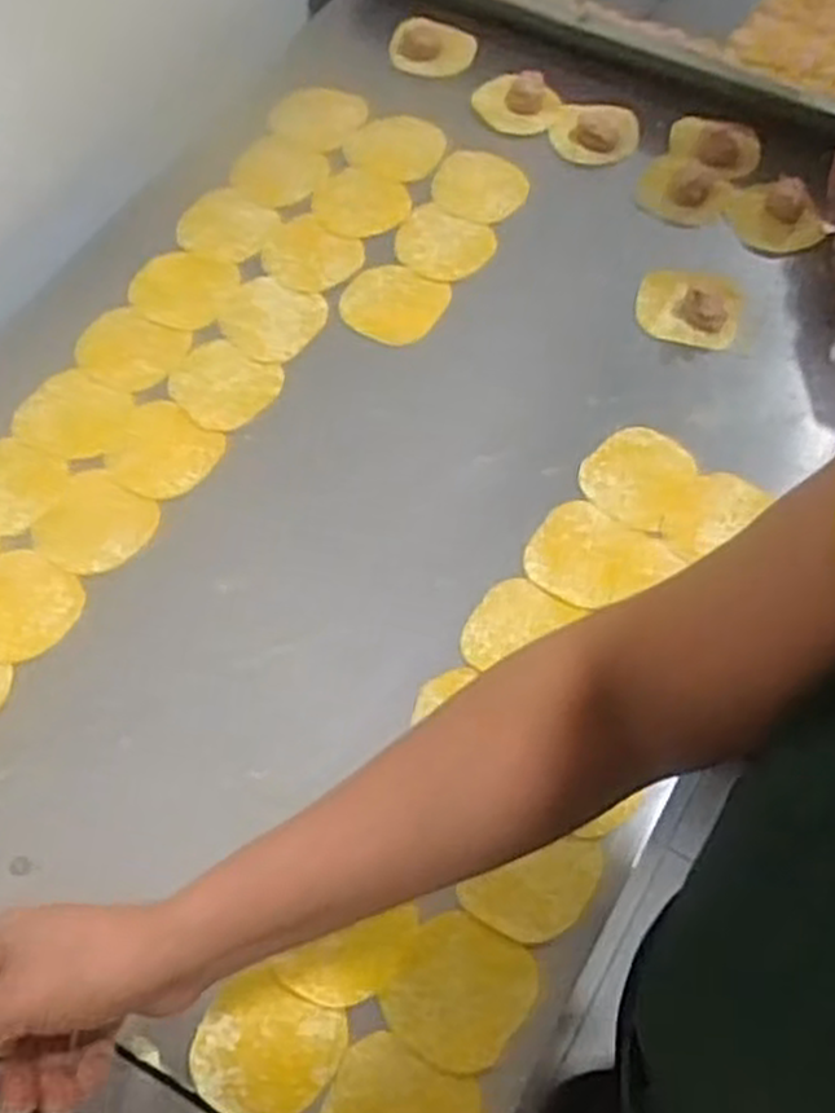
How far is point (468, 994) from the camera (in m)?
0.569
